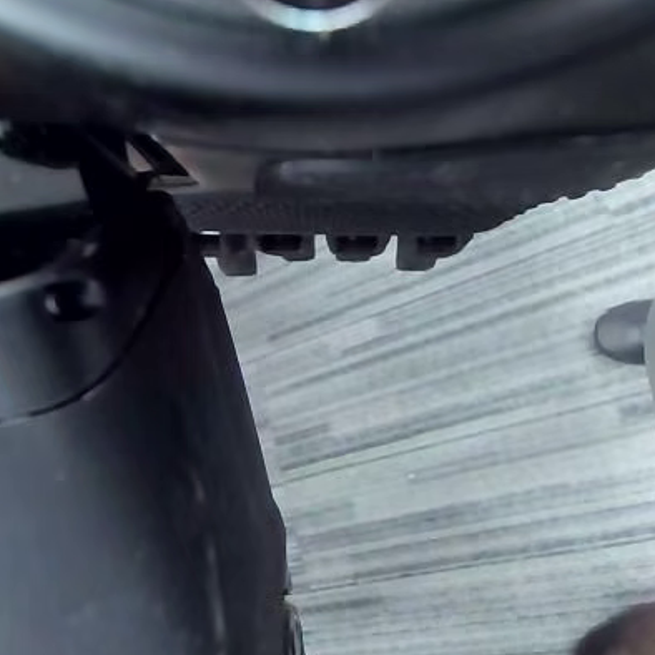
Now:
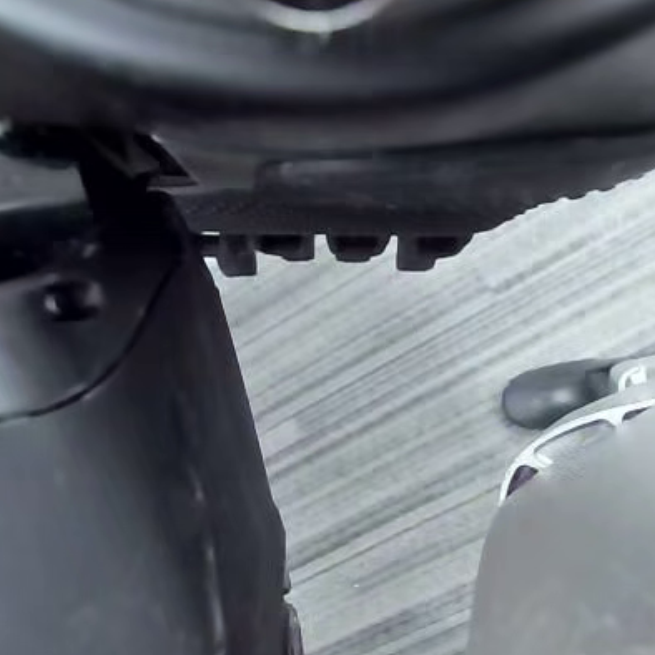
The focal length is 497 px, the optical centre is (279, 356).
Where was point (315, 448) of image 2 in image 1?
[392, 348]
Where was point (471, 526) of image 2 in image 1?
[534, 443]
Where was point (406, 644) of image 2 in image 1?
[448, 534]
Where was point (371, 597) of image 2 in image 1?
[422, 489]
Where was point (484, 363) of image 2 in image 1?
[584, 288]
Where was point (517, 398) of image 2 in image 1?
[612, 328]
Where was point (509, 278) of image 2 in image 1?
[632, 201]
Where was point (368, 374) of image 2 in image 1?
[458, 285]
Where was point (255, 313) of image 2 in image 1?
hidden
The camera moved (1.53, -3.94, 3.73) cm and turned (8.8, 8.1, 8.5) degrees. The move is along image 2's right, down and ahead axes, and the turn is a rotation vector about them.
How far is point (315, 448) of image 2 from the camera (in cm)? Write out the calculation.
Same point in image 1: (392, 348)
Lens distortion: small
Without the rotation = (392, 348) rotated by (-8.8, -8.1, -8.5) degrees = (324, 413)
Disparity in y = 413 - 448 = -35 px
Pixels from centre = 413 - 356 = 57 px
Depth = (focal length * move down - pixels from centre * move ahead) / disparity = (497 * (-3.94) - 57 * 3.73) / (-35) = (-1958.18 - 212.61) / (-35) = -2170.79 / (-35) = 62.0 cm
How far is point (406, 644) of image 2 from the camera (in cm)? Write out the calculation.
Same point in image 1: (448, 534)
Lens distortion: small
Without the rotation = (448, 534) rotated by (-8.8, -8.1, -8.5) degrees = (411, 593)
Disparity in y = 593 - 644 = -51 px
Pixels from centre = 593 - 356 = 237 px
Depth = (focal length * move down - pixels from centre * move ahead) / disparity = (497 * (-3.94) - 237 * 3.73) / (-51) = (-1958.18 - 884.01) / (-51) = -2842.19 / (-51) = 55.7 cm
